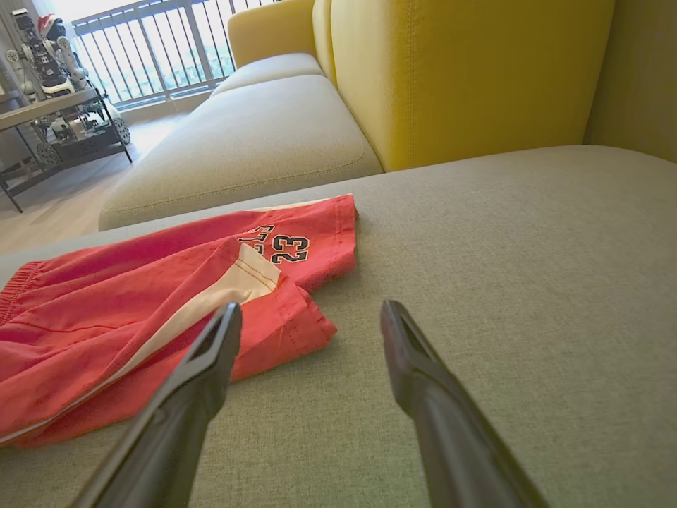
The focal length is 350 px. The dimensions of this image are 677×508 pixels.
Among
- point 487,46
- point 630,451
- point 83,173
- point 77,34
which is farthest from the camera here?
point 77,34

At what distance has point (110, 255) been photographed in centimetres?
27.9

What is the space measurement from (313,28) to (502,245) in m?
2.578

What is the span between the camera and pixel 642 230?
0.283m

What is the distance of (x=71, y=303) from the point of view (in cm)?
23.7

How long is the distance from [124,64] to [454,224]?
4.342 metres

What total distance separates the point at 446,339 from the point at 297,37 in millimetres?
2808

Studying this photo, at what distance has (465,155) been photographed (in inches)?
23.48

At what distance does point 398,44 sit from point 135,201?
20.30 inches

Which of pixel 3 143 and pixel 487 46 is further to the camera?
pixel 3 143

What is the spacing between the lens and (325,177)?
0.632 meters

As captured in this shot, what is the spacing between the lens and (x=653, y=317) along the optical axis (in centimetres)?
21.3

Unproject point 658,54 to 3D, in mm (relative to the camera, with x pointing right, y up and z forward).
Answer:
(400, 250, 470)

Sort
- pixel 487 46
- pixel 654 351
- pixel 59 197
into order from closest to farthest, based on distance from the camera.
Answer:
pixel 654 351
pixel 487 46
pixel 59 197

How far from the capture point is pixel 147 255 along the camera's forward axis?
287 mm

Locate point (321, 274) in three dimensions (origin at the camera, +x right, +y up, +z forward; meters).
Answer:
(-0.012, -0.015, 0.250)

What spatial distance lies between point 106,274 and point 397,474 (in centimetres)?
26.4

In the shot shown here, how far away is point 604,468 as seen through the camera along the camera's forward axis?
0.152 meters

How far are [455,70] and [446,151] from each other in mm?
115

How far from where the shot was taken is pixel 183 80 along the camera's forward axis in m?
3.629

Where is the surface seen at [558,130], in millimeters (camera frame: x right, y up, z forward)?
(342, 192, 587)

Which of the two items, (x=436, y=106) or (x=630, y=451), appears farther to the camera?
(x=436, y=106)

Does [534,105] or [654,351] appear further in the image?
[534,105]
